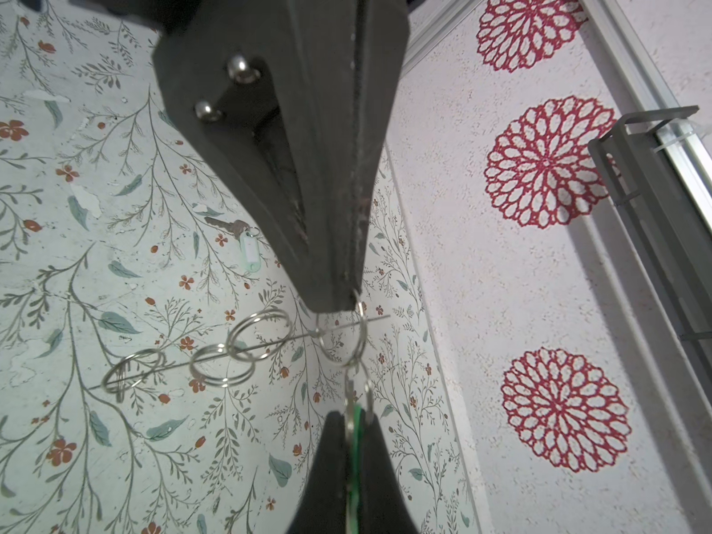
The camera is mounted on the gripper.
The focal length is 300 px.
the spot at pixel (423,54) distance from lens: 70.4 cm
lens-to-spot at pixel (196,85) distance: 8.0 cm
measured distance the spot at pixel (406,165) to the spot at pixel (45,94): 61.3 cm
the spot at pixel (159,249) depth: 29.7 cm
